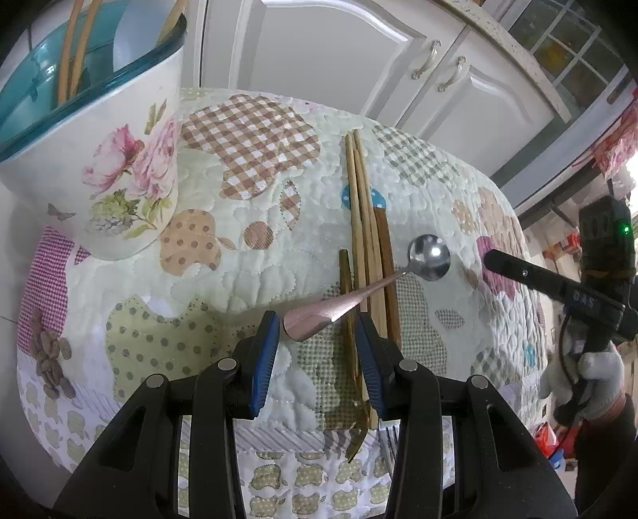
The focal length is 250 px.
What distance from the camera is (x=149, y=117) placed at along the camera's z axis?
0.07 meters

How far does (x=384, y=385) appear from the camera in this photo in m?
0.07

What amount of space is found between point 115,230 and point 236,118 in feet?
0.53

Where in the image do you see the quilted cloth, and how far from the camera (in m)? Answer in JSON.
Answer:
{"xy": [247, 248], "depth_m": 0.156}

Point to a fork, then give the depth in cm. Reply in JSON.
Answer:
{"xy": [389, 443], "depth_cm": 12.7}

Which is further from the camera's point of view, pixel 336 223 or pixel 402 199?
pixel 402 199

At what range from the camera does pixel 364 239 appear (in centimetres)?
18.4

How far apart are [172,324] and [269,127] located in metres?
0.19

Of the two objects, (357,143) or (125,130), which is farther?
(357,143)

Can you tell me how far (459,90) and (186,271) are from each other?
1.976 ft

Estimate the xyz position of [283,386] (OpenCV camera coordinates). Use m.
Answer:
(-0.019, 0.072, 0.128)

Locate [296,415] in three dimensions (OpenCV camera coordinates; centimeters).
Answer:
(-1.1, 8.9, 12.3)

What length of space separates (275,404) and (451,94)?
2.033 feet

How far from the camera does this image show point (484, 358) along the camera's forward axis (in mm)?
177

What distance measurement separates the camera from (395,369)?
0.253 ft

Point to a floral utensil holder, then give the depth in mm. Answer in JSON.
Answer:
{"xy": [120, 168], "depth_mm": 71}

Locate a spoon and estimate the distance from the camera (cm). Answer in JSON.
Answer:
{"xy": [427, 256], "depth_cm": 19.0}

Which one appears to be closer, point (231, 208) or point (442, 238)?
point (231, 208)

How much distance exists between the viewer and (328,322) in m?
0.14

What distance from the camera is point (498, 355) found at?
7.23 inches

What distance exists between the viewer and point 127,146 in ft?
0.22
